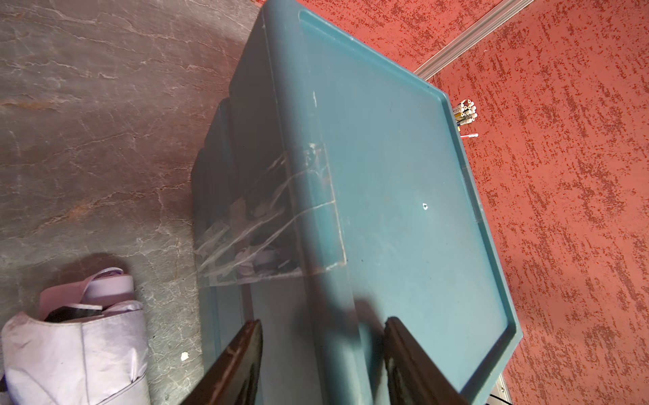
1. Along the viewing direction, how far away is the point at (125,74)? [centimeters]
26.0
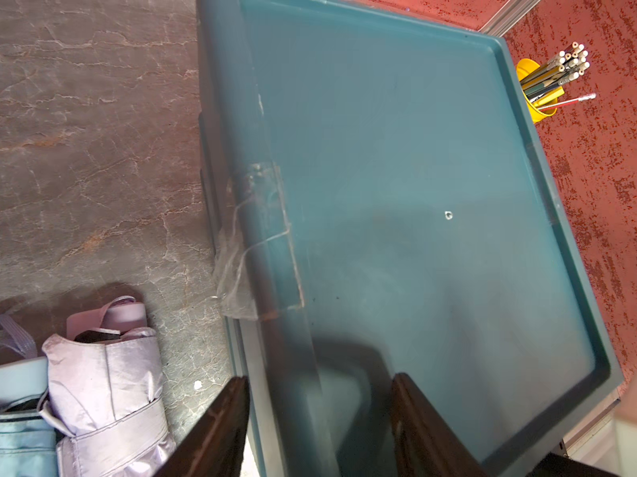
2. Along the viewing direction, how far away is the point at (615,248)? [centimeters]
49.8
